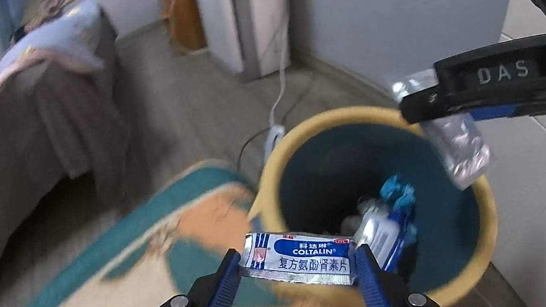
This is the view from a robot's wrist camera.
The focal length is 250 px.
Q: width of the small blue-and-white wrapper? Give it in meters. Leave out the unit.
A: 0.023
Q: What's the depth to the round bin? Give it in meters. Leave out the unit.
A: 0.338
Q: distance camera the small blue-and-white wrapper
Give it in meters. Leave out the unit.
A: 0.111
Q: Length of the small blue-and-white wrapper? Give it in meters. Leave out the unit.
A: 0.050
